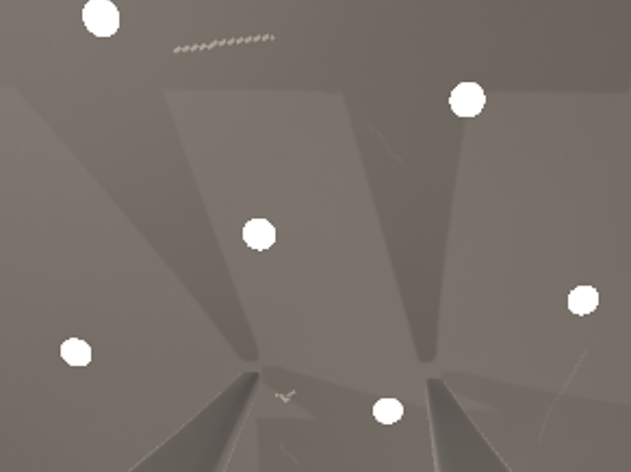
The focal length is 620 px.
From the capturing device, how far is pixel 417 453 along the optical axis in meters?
0.129

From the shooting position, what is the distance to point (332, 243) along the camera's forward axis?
0.118 m

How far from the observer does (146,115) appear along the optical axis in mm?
115

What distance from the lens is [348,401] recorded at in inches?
4.99

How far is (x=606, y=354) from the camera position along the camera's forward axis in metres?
0.119

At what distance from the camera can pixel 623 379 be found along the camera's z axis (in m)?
0.120

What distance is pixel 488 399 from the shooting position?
0.124m
